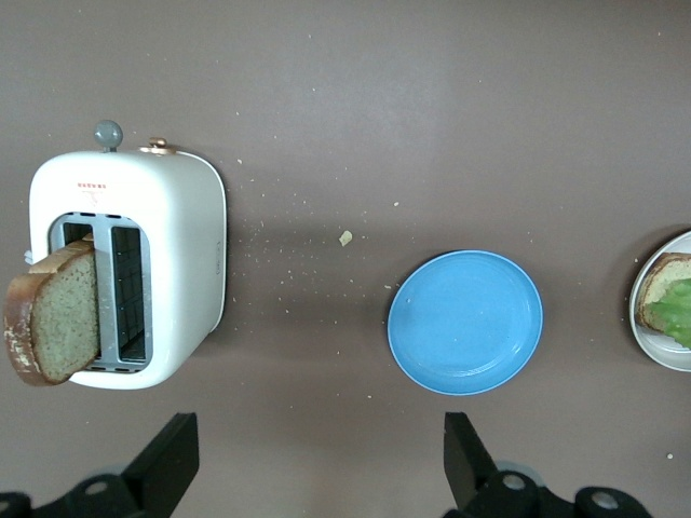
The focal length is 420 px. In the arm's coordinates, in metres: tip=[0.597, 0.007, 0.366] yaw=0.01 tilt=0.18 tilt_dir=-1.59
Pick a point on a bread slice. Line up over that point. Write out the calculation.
Bread slice: at (52, 313)
Going straight down, the gripper lands at: (341, 235)
Error right in the image ≈ -0.224 m
Error up in the image ≈ -0.016 m
Image right, in the arm's axes = (cos(yaw), sin(yaw)) = (cos(0.01), sin(0.01)) = (1.000, 0.010)
Image up, in the arm's axes = (-sin(yaw), cos(yaw)) = (-0.010, 1.000)
Move = error right × image right + error up × image up = -0.224 × (1.000, 0.010) + (-0.016) × (-0.010, 1.000) = (-0.224, -0.018) m
Goal = tip + move = (0.597, 0.007) + (-0.224, -0.018) = (0.373, -0.011) m
Distance to move = √((-0.224)² + (-0.018)²) = 0.225 m
Lined up before moving (within 0.02 m)? 0.225 ≥ 0.02, so no
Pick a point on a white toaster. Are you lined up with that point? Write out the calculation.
White toaster: at (163, 259)
Going straight down, the gripper lands at: (341, 235)
Error right in the image ≈ -0.153 m
Error up in the image ≈ 0.014 m (measured in the arm's xy plane; from this camera angle, the point appears below the landing spot)
Image right, in the arm's axes = (cos(yaw), sin(yaw)) = (cos(0.01), sin(0.01)) = (1.000, 0.010)
Image up, in the arm's axes = (-sin(yaw), cos(yaw)) = (-0.010, 1.000)
Move = error right × image right + error up × image up = -0.153 × (1.000, 0.010) + 0.014 × (-0.010, 1.000) = (-0.153, 0.012) m
Goal = tip + move = (0.597, 0.007) + (-0.153, 0.012) = (0.444, 0.019) m
Distance to move = √((-0.153)² + 0.012²) = 0.153 m
Lined up (within 0.02 m)? 0.153 ≥ 0.02, so no
